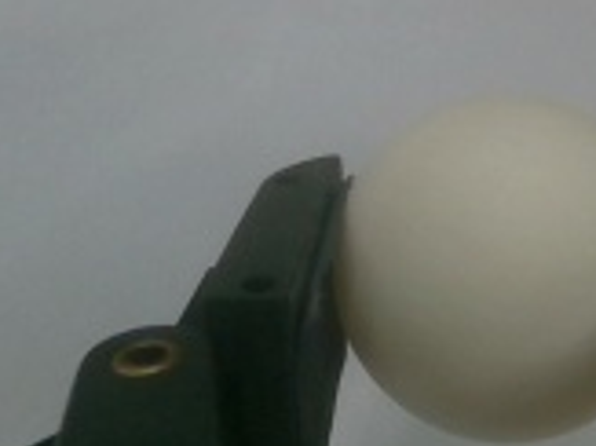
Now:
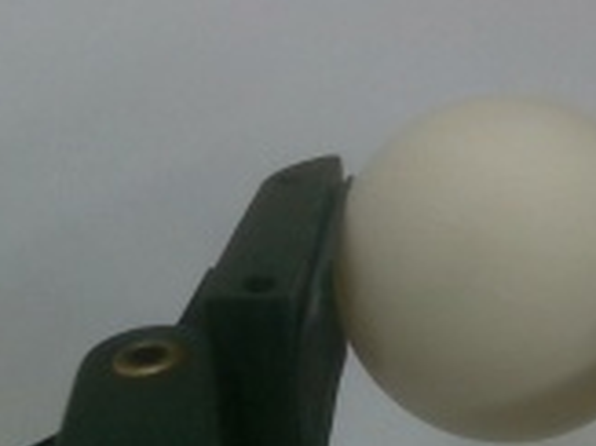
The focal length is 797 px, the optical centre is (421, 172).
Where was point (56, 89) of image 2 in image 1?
out of view
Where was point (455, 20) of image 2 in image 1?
out of view
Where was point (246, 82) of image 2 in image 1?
out of view
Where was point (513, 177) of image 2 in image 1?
moved
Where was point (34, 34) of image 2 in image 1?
out of view
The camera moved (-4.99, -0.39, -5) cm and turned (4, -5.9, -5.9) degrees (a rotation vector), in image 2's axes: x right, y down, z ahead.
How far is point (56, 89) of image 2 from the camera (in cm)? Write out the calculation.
Match in image 1: out of view, so can't triangulate
Depth by eye ~ 24.1 cm
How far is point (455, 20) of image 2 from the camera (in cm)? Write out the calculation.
Match in image 1: out of view, so can't triangulate
Depth by eye ~ 30.3 cm
